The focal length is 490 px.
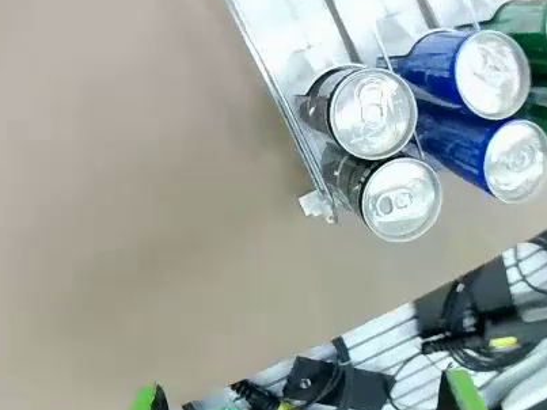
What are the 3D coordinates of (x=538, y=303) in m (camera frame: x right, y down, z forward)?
(0.400, 0.140, 0.657)

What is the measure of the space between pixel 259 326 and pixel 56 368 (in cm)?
20.5

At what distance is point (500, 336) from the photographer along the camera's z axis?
1.995 ft

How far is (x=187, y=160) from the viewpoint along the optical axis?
1.288 ft

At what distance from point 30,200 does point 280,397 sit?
421mm

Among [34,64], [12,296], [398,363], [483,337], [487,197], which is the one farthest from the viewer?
[398,363]

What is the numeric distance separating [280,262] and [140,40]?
0.22 m

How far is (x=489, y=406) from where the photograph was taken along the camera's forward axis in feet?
2.27

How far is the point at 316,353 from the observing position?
63.4cm

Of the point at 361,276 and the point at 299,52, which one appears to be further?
the point at 361,276

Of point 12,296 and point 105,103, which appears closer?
point 105,103

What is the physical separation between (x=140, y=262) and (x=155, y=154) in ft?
0.31

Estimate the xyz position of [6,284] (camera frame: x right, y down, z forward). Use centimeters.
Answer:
(-24.3, 6.7, 39.7)

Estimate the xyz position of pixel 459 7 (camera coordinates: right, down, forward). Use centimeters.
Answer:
(15.9, -17.3, 38.2)

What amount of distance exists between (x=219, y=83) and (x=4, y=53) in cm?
17.8

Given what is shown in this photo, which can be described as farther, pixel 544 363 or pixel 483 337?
pixel 544 363

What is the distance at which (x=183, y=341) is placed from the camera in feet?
1.43

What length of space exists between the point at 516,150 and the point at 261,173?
0.670 feet

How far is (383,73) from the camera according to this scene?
273 millimetres

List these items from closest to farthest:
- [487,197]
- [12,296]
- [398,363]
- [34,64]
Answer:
[34,64] < [12,296] < [487,197] < [398,363]

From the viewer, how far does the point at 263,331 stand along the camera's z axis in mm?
446

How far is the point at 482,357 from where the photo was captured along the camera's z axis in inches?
25.87

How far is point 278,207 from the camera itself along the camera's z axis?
1.360ft
